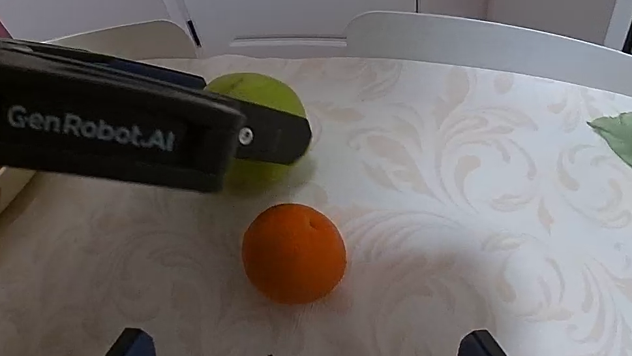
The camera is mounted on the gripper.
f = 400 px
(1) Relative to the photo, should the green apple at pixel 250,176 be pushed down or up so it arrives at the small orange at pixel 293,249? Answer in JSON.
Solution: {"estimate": "down"}
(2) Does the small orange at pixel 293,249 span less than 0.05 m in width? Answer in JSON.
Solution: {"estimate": true}
